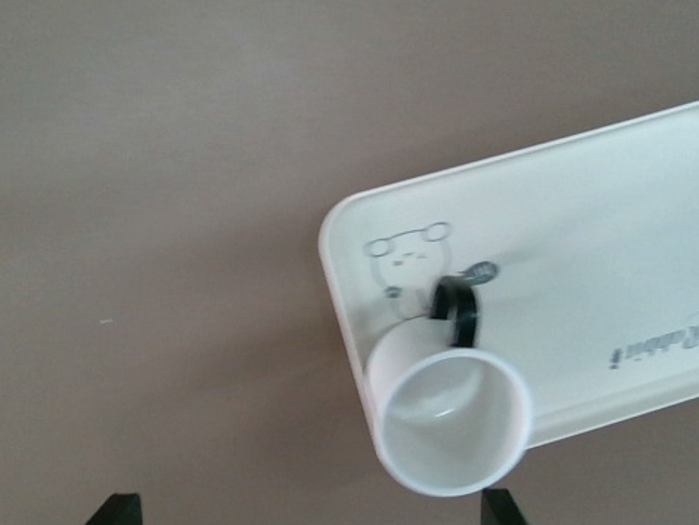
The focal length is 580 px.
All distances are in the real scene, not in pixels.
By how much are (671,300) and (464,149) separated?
198 mm

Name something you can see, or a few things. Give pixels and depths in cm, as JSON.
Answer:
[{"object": "cup", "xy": [452, 421], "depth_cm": 42.0}]

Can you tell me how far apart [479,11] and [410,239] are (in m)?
0.153

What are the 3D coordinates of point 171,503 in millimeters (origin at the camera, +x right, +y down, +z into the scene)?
(-133, 179, 418)

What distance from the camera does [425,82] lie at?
1.245ft

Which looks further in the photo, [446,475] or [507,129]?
[507,129]

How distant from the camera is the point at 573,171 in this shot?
399 millimetres

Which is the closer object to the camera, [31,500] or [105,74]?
[105,74]

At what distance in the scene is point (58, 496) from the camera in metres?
0.408

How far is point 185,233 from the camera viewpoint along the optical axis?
38.2 centimetres

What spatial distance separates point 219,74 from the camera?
1.200ft

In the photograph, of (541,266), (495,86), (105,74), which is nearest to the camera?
(105,74)

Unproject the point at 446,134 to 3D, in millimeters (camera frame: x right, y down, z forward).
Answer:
(65, -85, 387)

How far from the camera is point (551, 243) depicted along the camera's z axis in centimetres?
40.9

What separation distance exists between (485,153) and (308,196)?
12.3cm

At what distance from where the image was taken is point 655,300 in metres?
0.425

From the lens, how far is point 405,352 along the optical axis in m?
0.364

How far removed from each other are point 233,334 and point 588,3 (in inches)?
12.76
